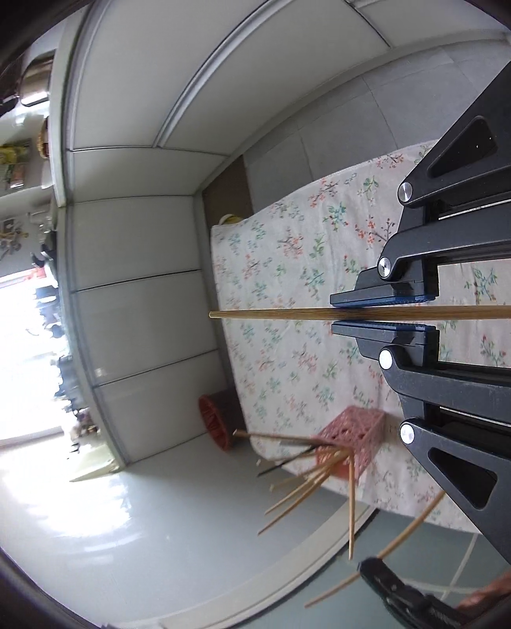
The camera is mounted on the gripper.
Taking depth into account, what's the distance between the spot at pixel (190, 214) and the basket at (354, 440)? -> Approximately 1.187 m.
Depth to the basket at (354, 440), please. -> Close to 0.276 m.
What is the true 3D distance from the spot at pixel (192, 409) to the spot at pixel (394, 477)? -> roughly 0.969 m
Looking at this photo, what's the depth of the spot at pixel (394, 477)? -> Its depth is about 0.316 m.
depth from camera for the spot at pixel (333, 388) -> It's 0.390 m away.
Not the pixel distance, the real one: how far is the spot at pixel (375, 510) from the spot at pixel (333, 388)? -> Around 0.343 m, point to point.
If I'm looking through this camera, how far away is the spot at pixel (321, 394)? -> I'd estimate 0.410 m.
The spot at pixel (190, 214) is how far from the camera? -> Roughly 1.101 m from the viewpoint.
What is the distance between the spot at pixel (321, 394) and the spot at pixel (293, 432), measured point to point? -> The distance is about 0.151 m.
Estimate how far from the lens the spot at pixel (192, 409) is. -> Roughly 1.047 m from the viewpoint.
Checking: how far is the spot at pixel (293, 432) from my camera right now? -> Roughly 0.489 m.
